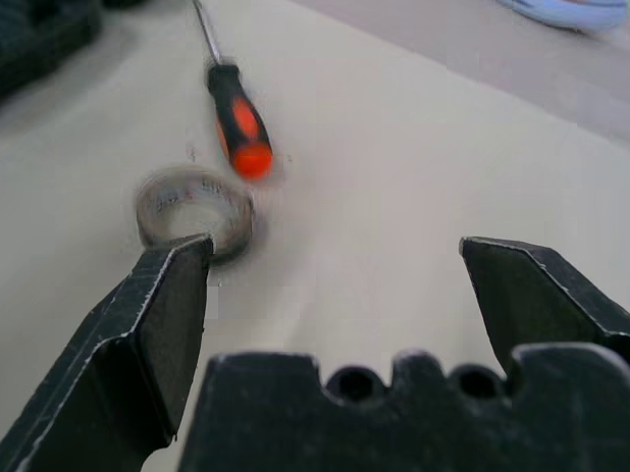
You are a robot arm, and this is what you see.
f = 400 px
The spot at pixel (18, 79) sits 21.8 centimetres from the camera.
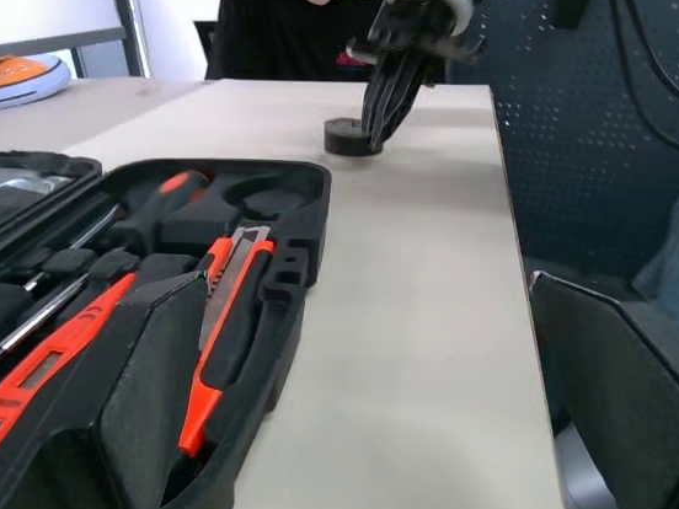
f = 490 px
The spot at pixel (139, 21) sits 119.3 centimetres from the camera.
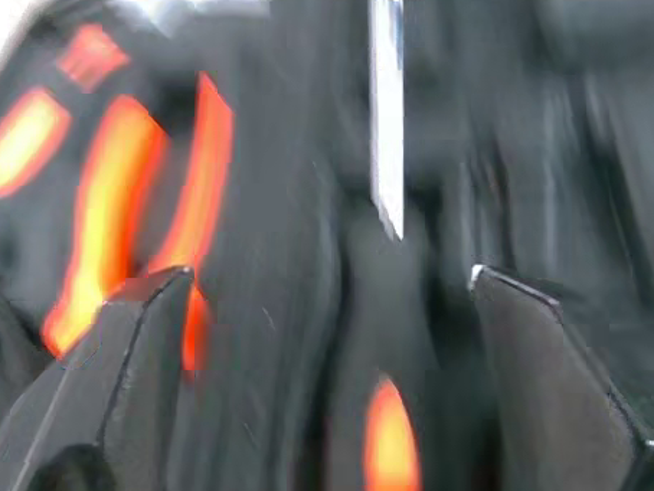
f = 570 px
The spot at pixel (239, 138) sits 15.8 centimetres from the camera.
